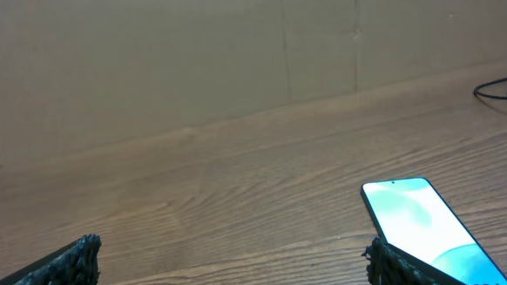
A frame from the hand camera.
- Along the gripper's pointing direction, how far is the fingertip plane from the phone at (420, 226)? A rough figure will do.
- Roughly 15cm.
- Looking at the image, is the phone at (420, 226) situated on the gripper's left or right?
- Right.
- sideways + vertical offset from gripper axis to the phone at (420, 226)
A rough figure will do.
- 18cm right; 11cm down.
